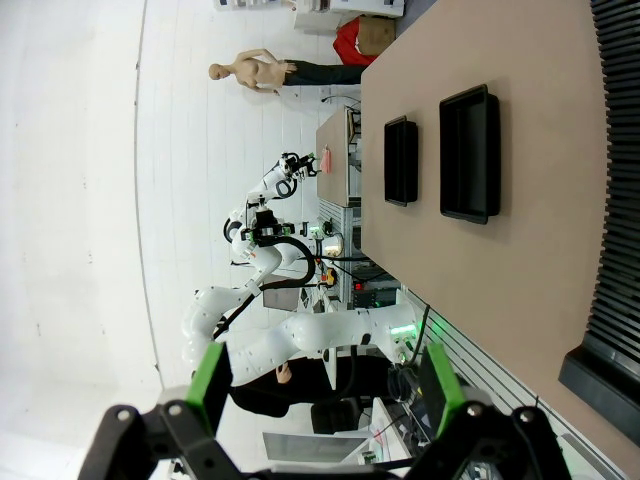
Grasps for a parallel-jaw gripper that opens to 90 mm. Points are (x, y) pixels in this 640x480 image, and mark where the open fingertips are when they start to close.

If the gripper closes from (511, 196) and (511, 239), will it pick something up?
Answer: No

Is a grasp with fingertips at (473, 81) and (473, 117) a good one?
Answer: Yes

